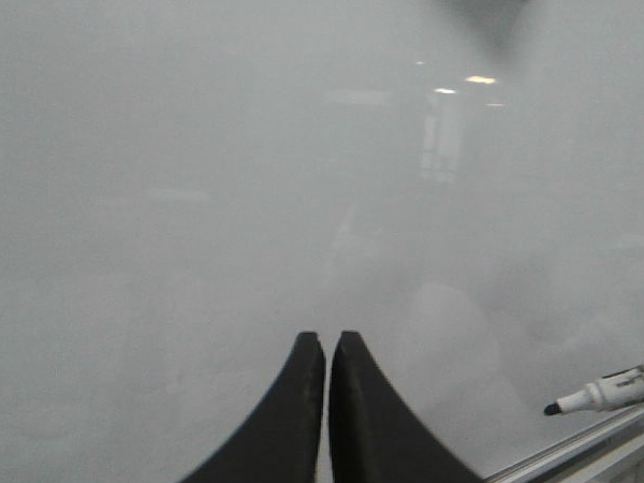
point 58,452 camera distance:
194 millimeters
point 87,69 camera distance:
183 millimeters
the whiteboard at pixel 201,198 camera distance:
212 millimeters
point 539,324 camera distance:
374 millimeters
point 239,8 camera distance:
210 millimeters
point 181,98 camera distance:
203 millimeters
